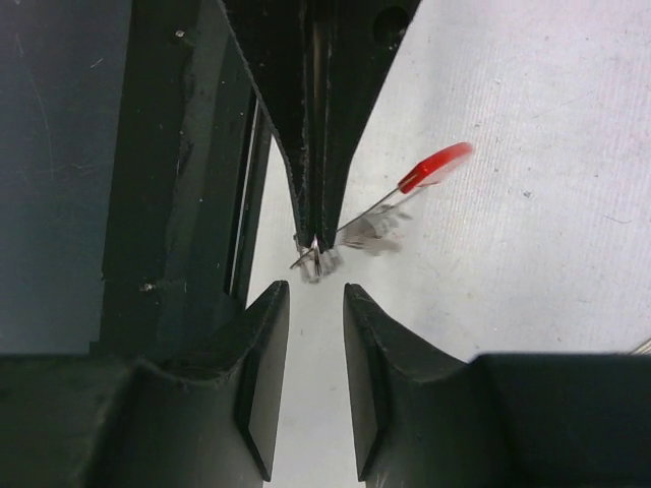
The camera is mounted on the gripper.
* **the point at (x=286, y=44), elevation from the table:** 10.3 inches
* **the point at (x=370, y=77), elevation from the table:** 9.9 inches
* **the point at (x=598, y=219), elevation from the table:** 0.0 inches
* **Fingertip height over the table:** 8.1 inches
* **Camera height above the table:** 13.8 inches
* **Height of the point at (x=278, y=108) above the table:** 9.9 inches
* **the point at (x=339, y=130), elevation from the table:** 9.5 inches
